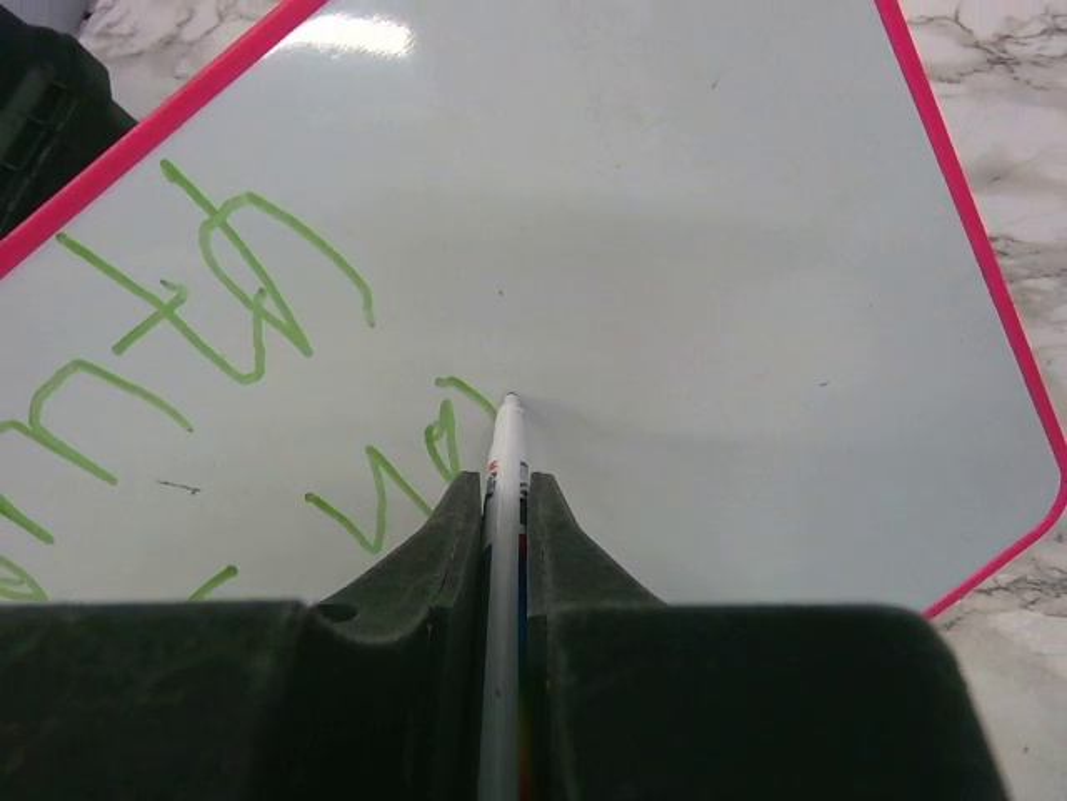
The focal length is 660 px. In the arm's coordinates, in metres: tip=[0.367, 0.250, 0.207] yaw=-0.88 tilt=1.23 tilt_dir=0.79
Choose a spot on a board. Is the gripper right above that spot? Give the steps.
Board: pixel (679, 224)
Going straight down, the gripper lands at: (511, 491)
Gap right in the picture: about 0.042 m
Gap up in the picture: about 0.074 m
Picture right, in the arm's axes = (cos(yaw), sin(yaw)) = (cos(-0.88), sin(-0.88)) = (0.637, -0.771)
Picture up, in the arm's axes = (-sin(yaw), cos(yaw)) = (0.771, 0.637)
Move = gap right * picture right + gap up * picture up = 0.042 * (0.637, -0.771) + 0.074 * (0.771, 0.637) = (0.084, 0.015) m
Goal = tip + move = (0.367, 0.250) + (0.084, 0.015) = (0.451, 0.265) m
Distance to move = sqrt(0.084^2 + 0.015^2) = 0.085 m
Lined up (within 0.02 m)? 0.085 >= 0.02, so no
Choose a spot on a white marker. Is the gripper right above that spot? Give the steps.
White marker: pixel (497, 766)
Going straight down, the gripper lands at: (511, 491)
Gap right in the picture: about 0.016 m (as if seen from straight overhead; perspective puts the point's pixel left of the landing spot)
Gap up in the picture: about -0.047 m
Picture right, in the arm's axes = (cos(yaw), sin(yaw)) = (cos(-0.88), sin(-0.88)) = (0.637, -0.771)
Picture up, in the arm's axes = (-sin(yaw), cos(yaw)) = (0.771, 0.637)
Move = gap right * picture right + gap up * picture up = 0.016 * (0.637, -0.771) + (-0.047) * (0.771, 0.637) = (-0.026, -0.042) m
Goal = tip + move = (0.367, 0.250) + (-0.026, -0.042) = (0.341, 0.208) m
Distance to move = sqrt((-0.026)^2 + (-0.042)^2) = 0.049 m
Lined up (within 0.02 m)? 0.049 >= 0.02, so no
